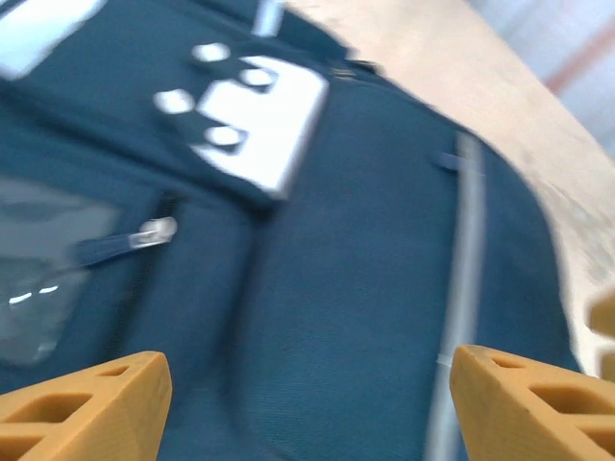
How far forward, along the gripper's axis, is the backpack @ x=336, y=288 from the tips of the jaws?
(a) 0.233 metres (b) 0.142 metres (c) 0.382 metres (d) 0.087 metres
d

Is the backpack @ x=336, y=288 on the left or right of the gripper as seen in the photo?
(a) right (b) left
a

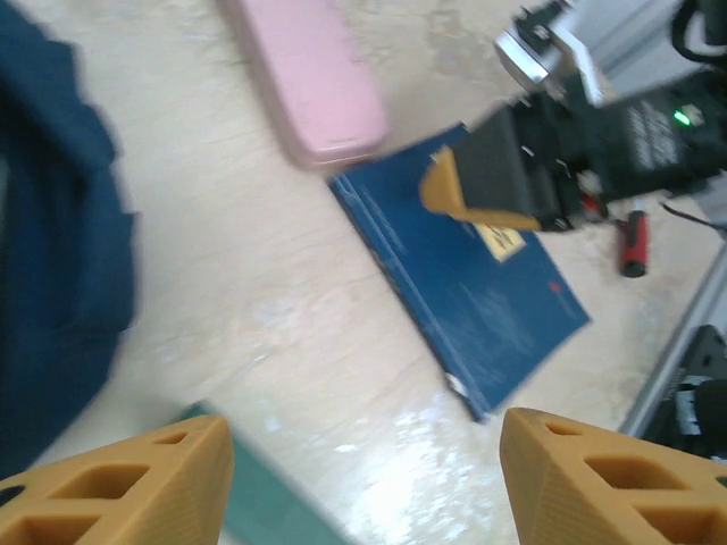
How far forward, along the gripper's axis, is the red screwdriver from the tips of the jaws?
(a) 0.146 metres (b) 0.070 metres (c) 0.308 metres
c

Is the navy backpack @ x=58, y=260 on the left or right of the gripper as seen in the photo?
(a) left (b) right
a

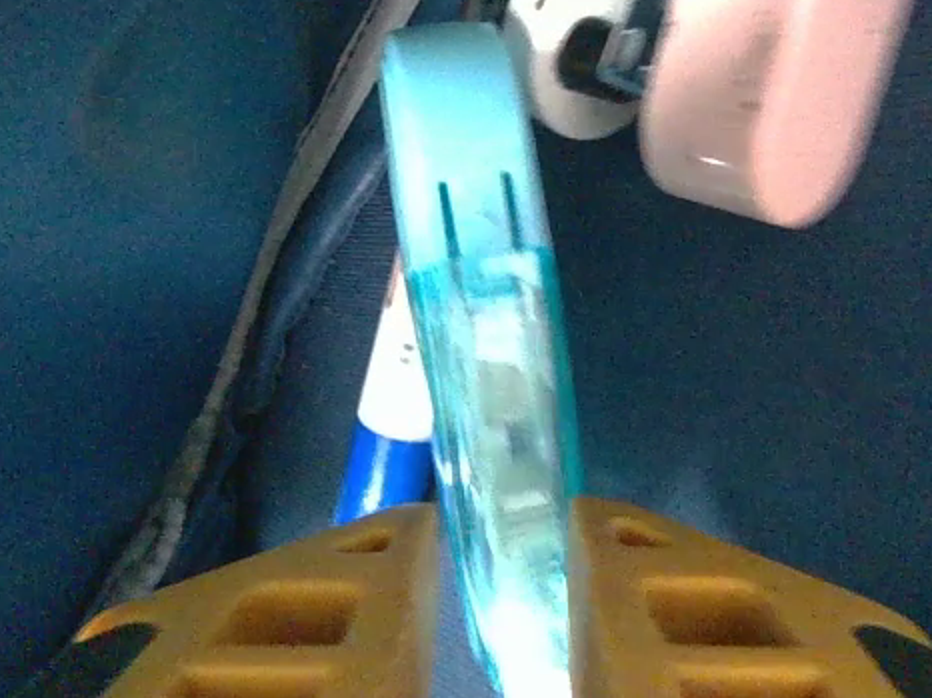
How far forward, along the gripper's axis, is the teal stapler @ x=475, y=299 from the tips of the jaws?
0.019 metres

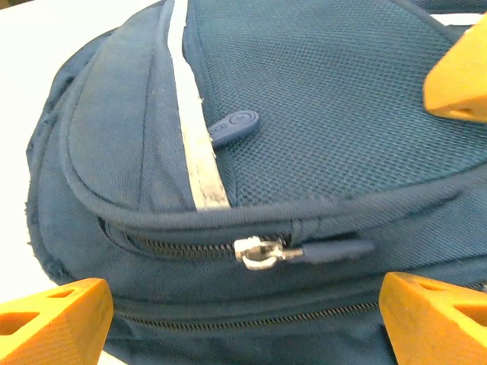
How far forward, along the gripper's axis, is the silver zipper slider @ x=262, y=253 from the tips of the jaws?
0.005 metres

